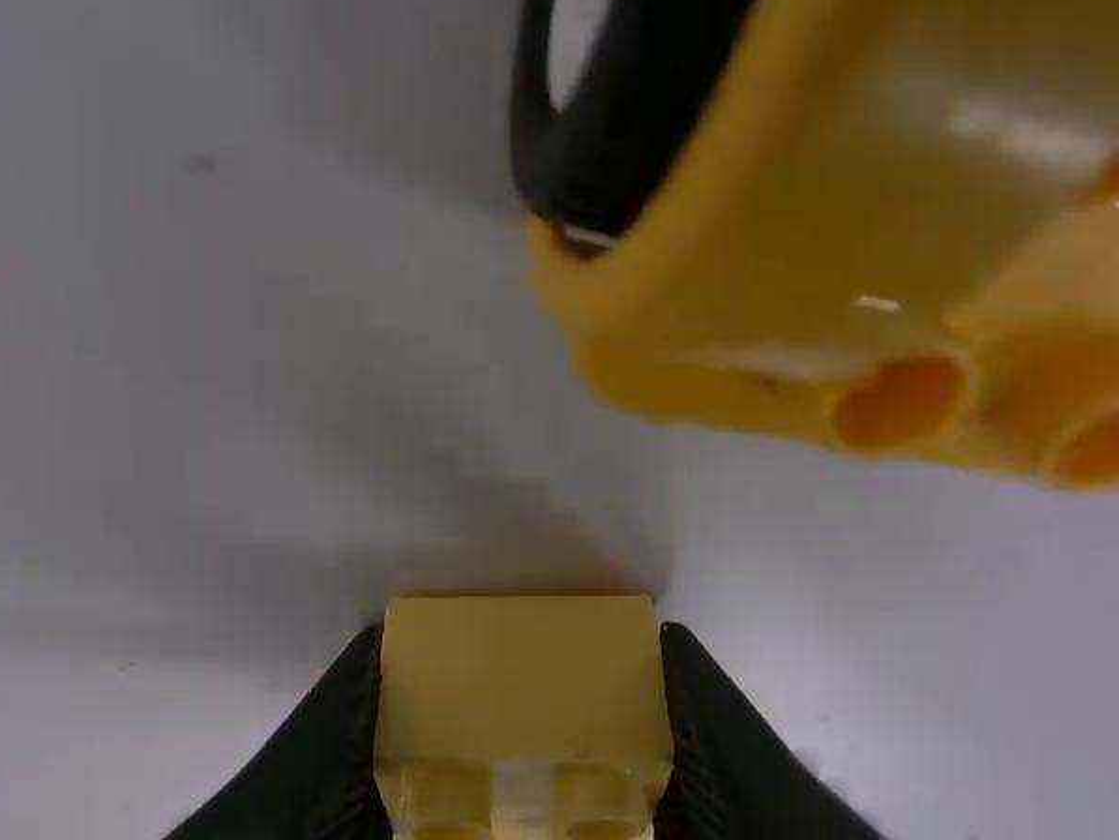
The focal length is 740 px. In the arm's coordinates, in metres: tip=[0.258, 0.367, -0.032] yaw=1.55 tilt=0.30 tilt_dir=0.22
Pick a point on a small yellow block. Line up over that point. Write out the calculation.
Small yellow block: pixel (520, 674)
Where the gripper would land: (526, 668)
Error right in the image ≈ -0.001 m
Error up in the image ≈ 0.014 m
Image right, in the arm's axes = (cos(yaw), sin(yaw)) = (cos(1.55), sin(1.55)) = (0.021, 1.000)
Image up, in the arm's axes = (-sin(yaw), cos(yaw)) = (-1.000, 0.021)
Move = error right · image right + error up · image up = -0.001 · (0.021, 1.000) + 0.014 · (-1.000, 0.021) = (-0.014, -0.001) m
New position = tip + move = (0.258, 0.367) + (-0.014, -0.001) = (0.244, 0.366) m
Distance to move = √((-0.014)² + (-0.001)²) = 0.014 m
Already lined up (within 0.02 m)? 0.014 < 0.02, so yes
